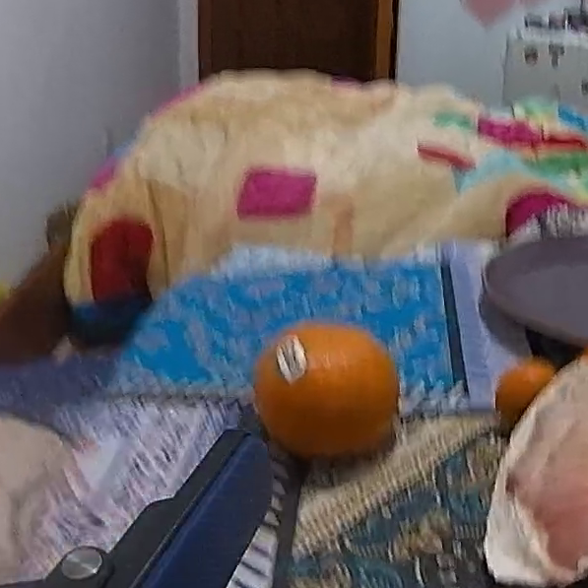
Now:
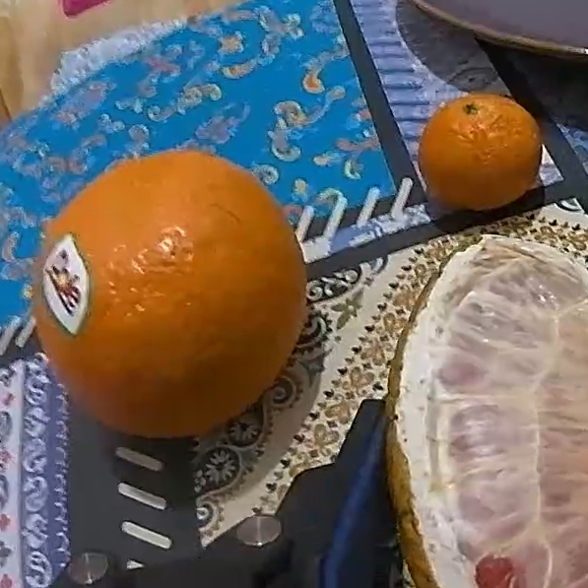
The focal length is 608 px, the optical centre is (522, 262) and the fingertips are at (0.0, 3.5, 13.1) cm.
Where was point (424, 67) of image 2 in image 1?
[489, 335]
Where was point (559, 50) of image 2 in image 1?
[573, 336]
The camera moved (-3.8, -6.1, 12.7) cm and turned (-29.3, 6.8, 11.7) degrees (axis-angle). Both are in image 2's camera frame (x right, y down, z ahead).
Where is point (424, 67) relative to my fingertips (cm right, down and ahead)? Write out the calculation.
In image 1: (489, 335)
Lens distortion: too large to triangulate
Depth ≈ 21.1 cm
Right of the camera ≈ -3.6 cm
Down from the camera ≈ -7.1 cm
Offset = (right, down, depth) − fingertips = (-3.6, -7.1, 21.1) − (0.0, 3.5, 13.1) = (-3.6, -10.6, 8.0) cm
Is that point where the fingertips would close? no
